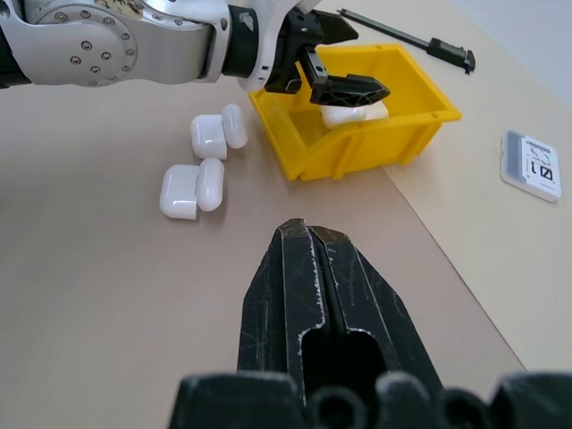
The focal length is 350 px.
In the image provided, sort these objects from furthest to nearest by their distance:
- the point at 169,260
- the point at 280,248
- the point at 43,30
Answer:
the point at 169,260 → the point at 43,30 → the point at 280,248

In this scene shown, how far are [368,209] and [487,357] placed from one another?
0.16m

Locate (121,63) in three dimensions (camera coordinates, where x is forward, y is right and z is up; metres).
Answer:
(0.222, -0.101, 0.094)

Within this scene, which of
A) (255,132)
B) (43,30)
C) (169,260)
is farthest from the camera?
(255,132)

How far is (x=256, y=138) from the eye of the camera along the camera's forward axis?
37.0 cm

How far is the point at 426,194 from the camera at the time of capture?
0.39 meters

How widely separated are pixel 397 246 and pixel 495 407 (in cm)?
30.0

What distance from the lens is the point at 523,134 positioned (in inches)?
19.39

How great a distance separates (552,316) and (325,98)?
29.5 cm

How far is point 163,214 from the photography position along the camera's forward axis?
299mm

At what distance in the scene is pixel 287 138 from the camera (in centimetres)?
32.8

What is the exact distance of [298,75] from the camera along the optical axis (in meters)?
0.28

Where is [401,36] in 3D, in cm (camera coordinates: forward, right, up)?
(56.6, 19.4, 28.5)

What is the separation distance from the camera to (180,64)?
0.24 metres

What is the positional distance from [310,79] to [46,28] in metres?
0.16

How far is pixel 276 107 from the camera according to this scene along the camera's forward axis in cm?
34.2

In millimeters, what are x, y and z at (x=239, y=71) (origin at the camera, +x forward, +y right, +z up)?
(264, -32, 106)

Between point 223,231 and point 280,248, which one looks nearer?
point 280,248

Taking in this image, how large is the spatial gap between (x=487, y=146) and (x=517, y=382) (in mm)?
489

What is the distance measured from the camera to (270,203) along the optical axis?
1.082 ft

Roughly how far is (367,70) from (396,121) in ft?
0.37

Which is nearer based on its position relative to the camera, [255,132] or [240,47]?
[240,47]

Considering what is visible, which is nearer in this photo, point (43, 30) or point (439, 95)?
point (43, 30)
